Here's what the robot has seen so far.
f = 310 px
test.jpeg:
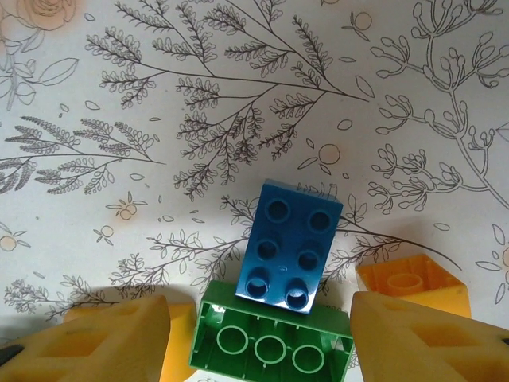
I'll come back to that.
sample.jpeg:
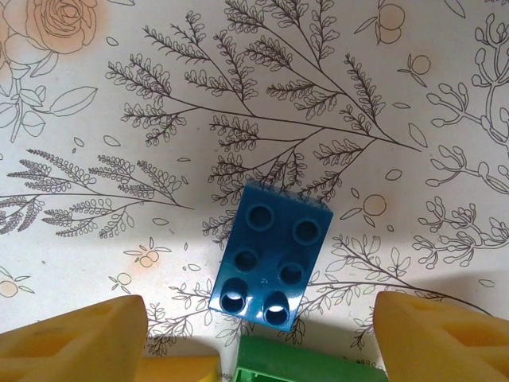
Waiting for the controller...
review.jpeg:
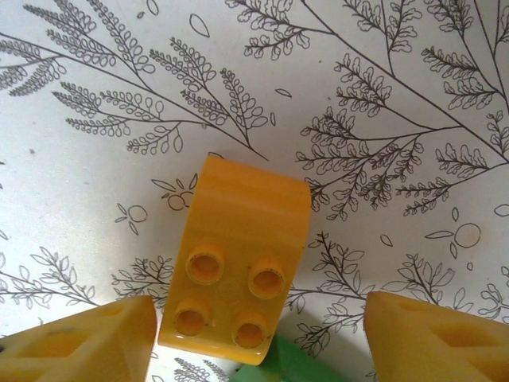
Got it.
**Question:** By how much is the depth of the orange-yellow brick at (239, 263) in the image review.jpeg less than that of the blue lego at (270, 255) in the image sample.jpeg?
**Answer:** 31 mm

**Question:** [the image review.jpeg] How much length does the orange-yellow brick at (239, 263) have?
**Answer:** ~58 mm

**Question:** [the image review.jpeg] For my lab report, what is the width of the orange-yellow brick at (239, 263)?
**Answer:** ~30 mm

